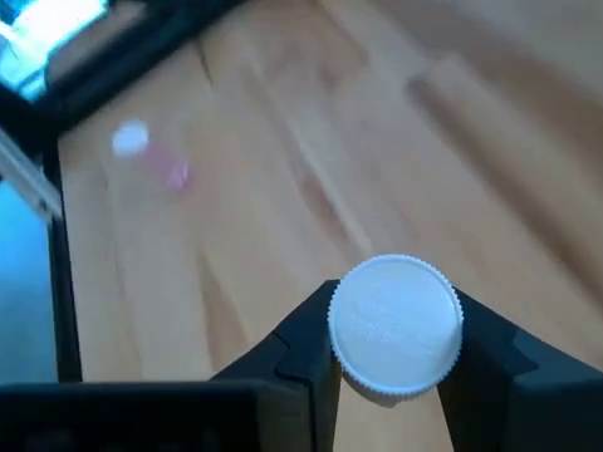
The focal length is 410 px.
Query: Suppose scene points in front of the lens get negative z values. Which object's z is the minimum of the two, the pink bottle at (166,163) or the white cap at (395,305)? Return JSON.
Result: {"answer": "the pink bottle"}
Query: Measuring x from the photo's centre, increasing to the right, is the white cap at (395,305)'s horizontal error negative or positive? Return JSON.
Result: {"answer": "positive"}
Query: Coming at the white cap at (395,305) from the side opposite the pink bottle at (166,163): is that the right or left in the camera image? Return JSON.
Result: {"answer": "right"}
